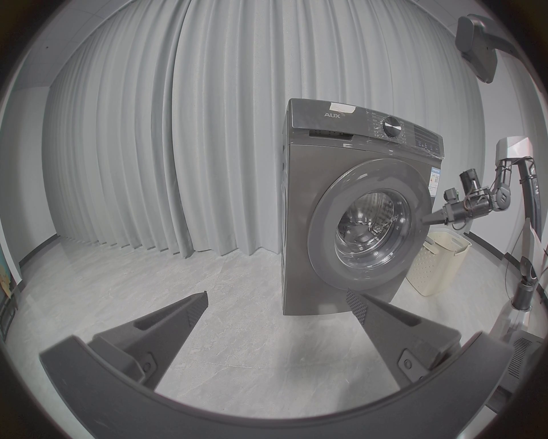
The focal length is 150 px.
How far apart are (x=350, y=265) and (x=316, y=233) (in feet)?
0.775

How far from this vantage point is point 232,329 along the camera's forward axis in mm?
561

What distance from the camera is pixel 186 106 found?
715 millimetres

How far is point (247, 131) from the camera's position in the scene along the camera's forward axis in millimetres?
790

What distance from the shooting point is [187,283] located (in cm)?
80.2

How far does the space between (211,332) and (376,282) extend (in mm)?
769

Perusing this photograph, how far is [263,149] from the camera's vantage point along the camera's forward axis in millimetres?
841

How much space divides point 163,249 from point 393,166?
156.7 cm

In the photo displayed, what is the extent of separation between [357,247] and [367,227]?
0.097 meters

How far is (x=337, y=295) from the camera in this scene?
0.562 m

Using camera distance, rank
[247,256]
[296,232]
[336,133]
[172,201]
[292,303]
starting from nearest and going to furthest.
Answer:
1. [336,133]
2. [296,232]
3. [292,303]
4. [172,201]
5. [247,256]

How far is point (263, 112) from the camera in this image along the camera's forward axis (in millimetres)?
749

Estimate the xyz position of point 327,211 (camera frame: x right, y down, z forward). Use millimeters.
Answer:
(153, -22, 402)

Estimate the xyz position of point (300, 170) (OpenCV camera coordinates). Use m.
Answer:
(0.071, -0.131, 0.377)

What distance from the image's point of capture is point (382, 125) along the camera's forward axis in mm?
310

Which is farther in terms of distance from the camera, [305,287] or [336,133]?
[305,287]

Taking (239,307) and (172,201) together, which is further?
(172,201)

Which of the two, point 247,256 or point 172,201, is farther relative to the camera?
point 247,256

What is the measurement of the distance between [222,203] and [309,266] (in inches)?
28.00

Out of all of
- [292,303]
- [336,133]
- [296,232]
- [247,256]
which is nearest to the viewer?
[336,133]

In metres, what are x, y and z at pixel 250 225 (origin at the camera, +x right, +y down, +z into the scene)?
(-0.156, 0.039, 1.014)

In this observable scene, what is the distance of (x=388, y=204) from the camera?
1.567ft

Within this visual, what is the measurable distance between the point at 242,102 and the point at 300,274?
93.5cm
